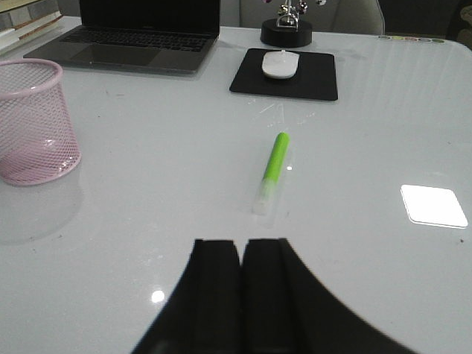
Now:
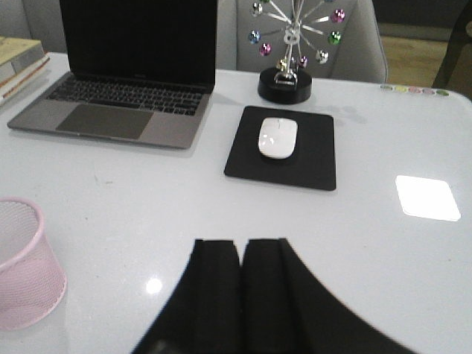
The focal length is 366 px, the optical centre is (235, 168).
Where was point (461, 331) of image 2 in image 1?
out of view
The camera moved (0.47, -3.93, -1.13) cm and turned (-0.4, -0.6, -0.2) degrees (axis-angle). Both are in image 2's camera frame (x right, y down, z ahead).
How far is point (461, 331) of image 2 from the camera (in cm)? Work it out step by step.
In image 1: out of view, so can't triangulate
Depth by eye ≈ 29.9 cm
